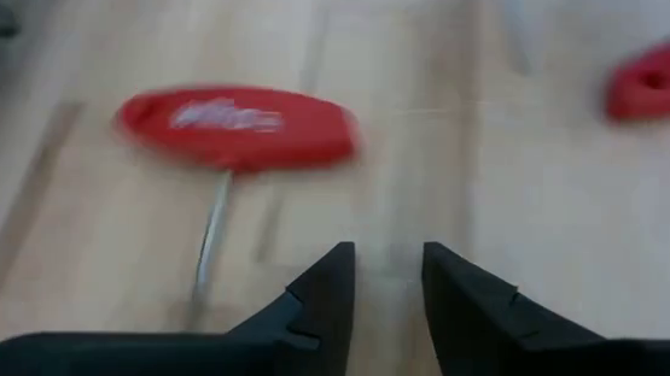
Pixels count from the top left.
Tell me how far into the scene pixel 335,289 sits, measured from the camera. Use inches. -> 3.0 in
Q: distance between pixel 27,231 and pixel 391,295 (inches)? -> 4.6 in
Looking at this photo, what's the depth of pixel 13,223 (inches)? -> 5.1 in
Distance of pixel 417,122 from the lens (inches)? -> 4.9 in
